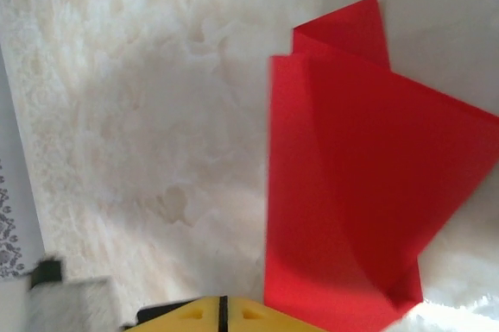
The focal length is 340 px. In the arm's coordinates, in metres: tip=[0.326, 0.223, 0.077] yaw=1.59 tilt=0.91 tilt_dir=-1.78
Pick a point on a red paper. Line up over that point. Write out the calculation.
Red paper: at (376, 155)
Spot straight below the gripper: (341, 253)
Error right in the picture ~ 0.009 m
Error up in the picture ~ 0.039 m
Picture right, in the arm's axes = (cos(yaw), sin(yaw)) = (cos(1.59), sin(1.59)) = (-0.019, 1.000)
Picture up, in the arm's axes = (-sin(yaw), cos(yaw)) = (-1.000, -0.019)
Move = error right * picture right + error up * picture up = 0.009 * (-0.019, 1.000) + 0.039 * (-1.000, -0.019) = (-0.039, 0.008) m
Goal = tip + move = (0.326, 0.223) + (-0.039, 0.008) = (0.287, 0.231) m
Distance to move = sqrt((-0.039)**2 + 0.008**2) = 0.040 m
Lined up before moving (within 0.02 m)? 0.040 >= 0.02, so no
